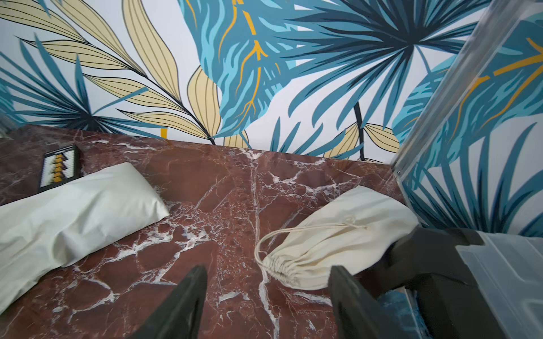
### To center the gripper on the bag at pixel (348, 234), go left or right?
right

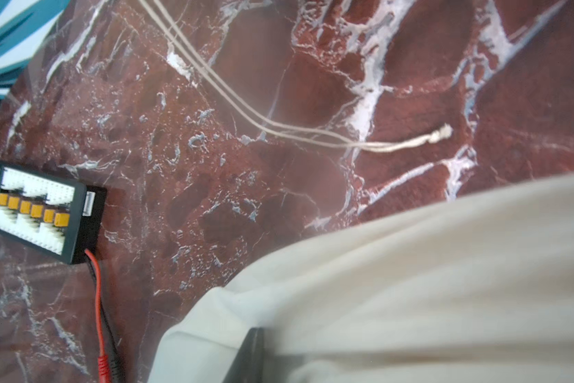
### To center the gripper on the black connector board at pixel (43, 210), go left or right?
left

